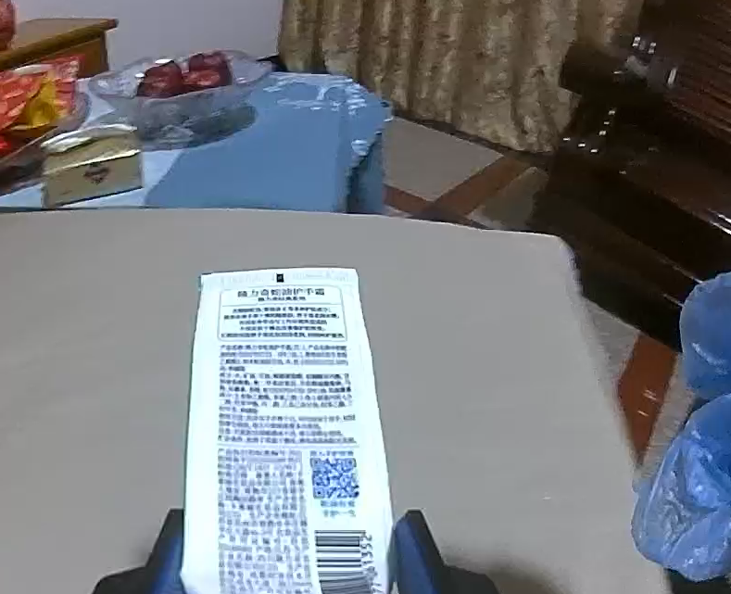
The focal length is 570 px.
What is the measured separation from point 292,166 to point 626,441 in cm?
51.8

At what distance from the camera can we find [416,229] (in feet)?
1.990

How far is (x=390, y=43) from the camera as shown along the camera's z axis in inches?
90.42

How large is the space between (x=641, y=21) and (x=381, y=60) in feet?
3.832

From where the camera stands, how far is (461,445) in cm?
38.6

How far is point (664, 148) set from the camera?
158.7cm

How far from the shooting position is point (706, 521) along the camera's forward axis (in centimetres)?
14.5

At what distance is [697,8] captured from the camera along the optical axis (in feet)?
4.665

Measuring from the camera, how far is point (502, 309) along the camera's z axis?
517 mm

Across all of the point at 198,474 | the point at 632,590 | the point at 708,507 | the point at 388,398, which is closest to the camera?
the point at 198,474

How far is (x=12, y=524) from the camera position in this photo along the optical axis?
0.959 feet

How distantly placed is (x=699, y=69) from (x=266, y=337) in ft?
6.215

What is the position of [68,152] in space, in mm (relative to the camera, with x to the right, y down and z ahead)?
(-344, -185, 599)

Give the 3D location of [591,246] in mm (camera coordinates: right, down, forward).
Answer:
(575, -142, 1372)

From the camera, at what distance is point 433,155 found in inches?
82.42

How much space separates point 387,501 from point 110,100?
764 millimetres

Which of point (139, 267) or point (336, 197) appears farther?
point (336, 197)

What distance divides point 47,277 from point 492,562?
471mm

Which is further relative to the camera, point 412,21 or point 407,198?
point 412,21

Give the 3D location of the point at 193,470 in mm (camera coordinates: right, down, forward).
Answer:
(-39, 39, 121)

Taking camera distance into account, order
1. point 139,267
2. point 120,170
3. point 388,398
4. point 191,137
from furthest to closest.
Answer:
point 191,137 → point 120,170 → point 139,267 → point 388,398

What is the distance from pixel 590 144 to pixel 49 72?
1173 mm
